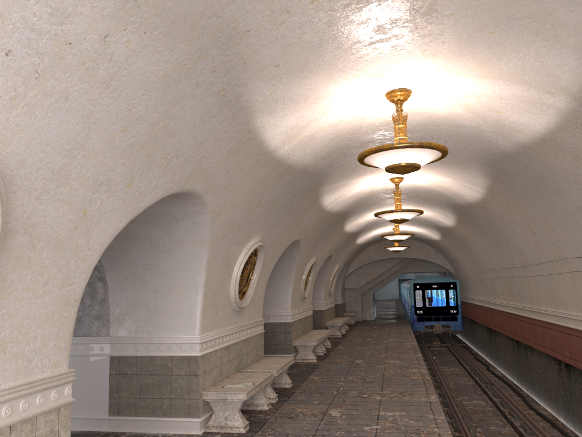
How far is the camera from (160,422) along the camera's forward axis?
6.57m

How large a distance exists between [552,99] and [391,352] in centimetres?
981

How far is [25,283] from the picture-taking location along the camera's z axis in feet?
11.3

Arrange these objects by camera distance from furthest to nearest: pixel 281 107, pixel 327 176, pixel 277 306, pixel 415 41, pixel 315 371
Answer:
pixel 277 306 > pixel 315 371 > pixel 327 176 > pixel 281 107 > pixel 415 41

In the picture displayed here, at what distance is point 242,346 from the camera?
8454mm

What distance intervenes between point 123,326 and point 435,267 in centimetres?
2183

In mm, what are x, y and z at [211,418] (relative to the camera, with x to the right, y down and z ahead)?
(-1034, 2606, 6575)

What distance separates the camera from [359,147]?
25.6 feet

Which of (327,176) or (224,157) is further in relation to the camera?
(327,176)

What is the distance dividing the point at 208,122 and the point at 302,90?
1097mm

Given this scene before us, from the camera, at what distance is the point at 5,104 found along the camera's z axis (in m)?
2.74

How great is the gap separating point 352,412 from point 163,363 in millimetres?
2809

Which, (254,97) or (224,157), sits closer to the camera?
(254,97)

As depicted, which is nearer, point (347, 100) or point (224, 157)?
point (224, 157)

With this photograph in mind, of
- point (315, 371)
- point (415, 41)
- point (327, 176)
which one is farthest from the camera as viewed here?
point (315, 371)

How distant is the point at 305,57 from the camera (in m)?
4.52

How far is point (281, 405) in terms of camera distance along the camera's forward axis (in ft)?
25.9

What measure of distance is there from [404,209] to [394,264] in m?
15.8

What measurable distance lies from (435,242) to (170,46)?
758 inches

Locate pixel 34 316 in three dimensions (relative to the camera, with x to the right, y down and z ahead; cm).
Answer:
(-181, 69, 356)

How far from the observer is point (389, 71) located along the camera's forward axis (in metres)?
5.22

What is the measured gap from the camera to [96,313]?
695 centimetres

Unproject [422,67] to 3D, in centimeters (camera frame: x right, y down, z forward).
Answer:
(134, -154, 514)
